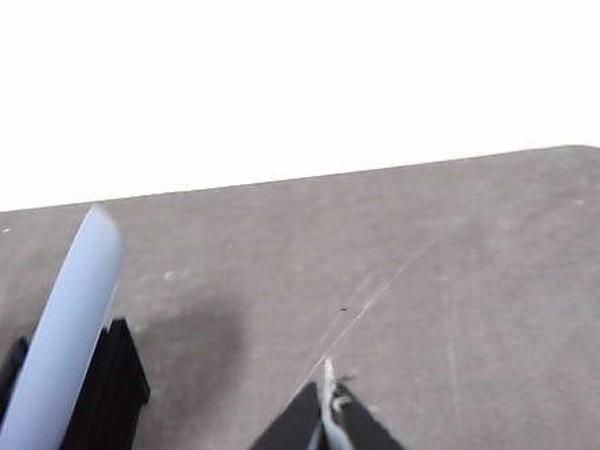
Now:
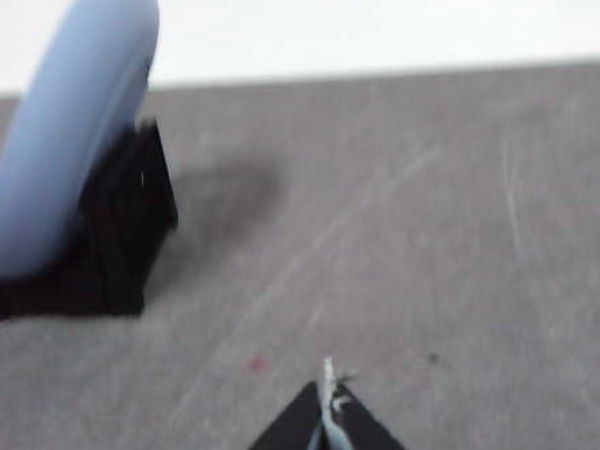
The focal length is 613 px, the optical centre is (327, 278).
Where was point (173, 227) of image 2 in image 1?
[146, 402]
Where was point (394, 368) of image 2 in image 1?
out of view
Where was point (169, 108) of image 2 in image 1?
[131, 232]
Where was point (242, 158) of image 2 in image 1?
[205, 302]
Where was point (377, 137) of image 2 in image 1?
[330, 267]
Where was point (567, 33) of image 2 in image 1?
[503, 130]
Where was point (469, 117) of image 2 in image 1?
[415, 238]
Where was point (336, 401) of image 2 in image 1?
on the gripper
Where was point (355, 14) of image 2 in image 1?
[303, 125]
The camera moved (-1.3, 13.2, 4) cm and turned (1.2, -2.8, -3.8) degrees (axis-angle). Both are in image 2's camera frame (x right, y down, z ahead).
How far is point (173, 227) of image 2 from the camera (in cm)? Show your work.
In image 1: (146, 402)
Lens distortion: small
Corrected for the turn = (146, 402) rotated by (-1.2, 2.8, 3.8) degrees = (169, 402)
Disparity in y = 402 - 227 = 175 px
Pixels from centre = 402 - 278 = 124 px
Depth = (focal length · move down - pixels from centre · move ahead) / disparity = (613 · 13.2 - 124 · 4) / 175 = (8091.6 - 496) / 175 = 7595.6 / 175 = 43.4 cm
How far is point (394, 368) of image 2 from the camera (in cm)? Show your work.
In image 1: out of view, so can't triangulate
Depth ≈ 30.7 cm
